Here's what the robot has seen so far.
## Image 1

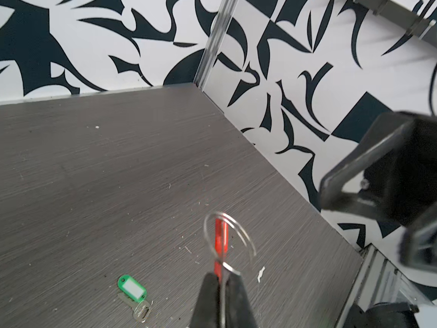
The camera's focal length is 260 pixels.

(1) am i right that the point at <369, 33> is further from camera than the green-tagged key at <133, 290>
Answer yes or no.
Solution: Yes.
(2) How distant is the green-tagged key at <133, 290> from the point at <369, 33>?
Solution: 67.9cm.
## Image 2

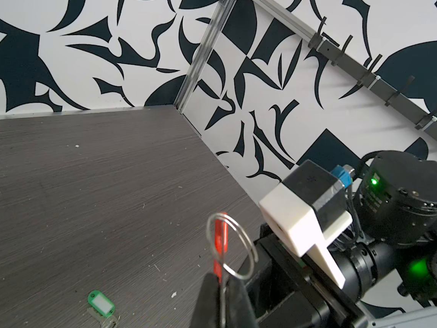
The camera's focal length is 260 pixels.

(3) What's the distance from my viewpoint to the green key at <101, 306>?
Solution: 42.8cm.
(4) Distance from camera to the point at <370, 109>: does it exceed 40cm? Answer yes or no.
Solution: Yes.
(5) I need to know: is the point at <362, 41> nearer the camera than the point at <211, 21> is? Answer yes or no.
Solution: Yes.
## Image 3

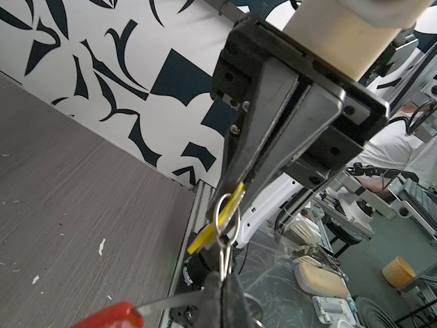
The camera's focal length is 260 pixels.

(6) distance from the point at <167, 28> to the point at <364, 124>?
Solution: 60.3cm.
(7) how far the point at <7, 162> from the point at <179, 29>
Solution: 46.2cm.
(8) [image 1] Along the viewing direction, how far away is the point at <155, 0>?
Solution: 62.4cm.
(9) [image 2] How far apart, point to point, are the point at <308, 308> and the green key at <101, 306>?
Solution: 37.3cm.
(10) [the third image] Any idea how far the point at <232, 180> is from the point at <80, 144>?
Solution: 64.9cm.
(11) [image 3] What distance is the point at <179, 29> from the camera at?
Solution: 62.4cm.
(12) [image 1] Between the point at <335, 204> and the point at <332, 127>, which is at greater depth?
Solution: The point at <332, 127>.
